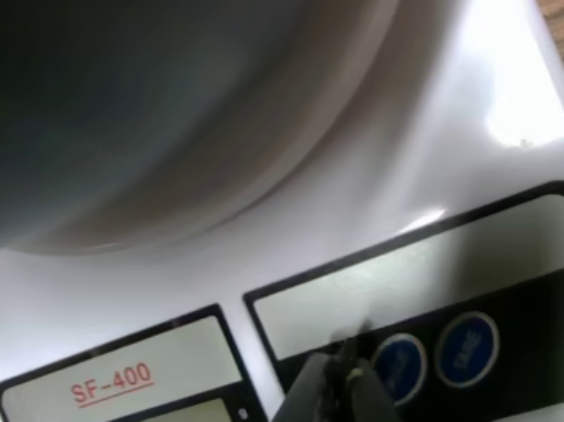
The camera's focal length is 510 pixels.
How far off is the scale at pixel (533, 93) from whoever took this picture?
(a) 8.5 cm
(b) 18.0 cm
(a) 8.5 cm
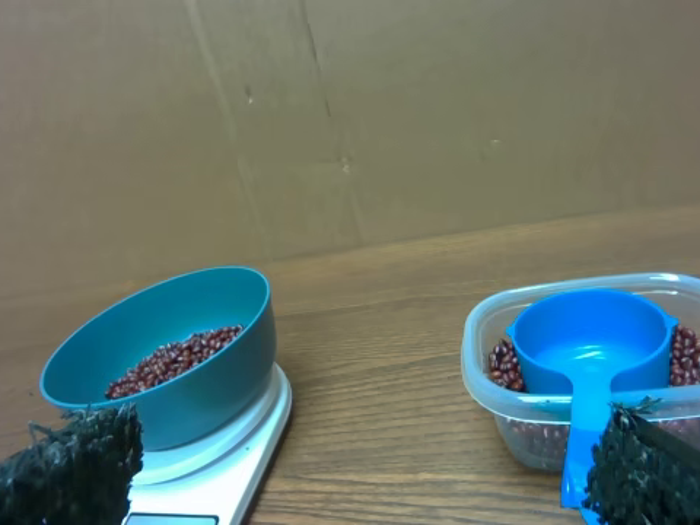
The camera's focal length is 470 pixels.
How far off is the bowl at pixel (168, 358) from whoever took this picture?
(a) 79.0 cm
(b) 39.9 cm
(b) 39.9 cm
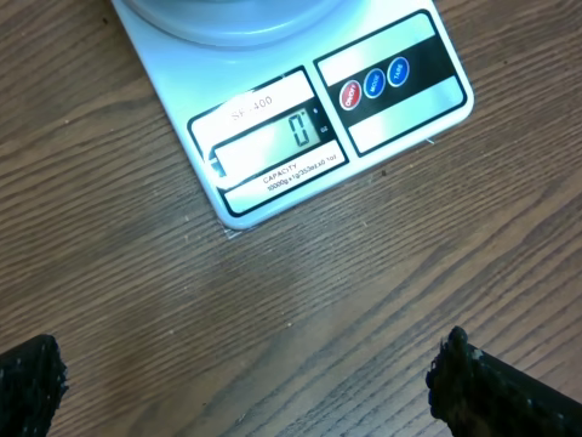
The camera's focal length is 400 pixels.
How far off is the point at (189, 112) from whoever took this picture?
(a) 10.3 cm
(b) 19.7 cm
(b) 19.7 cm
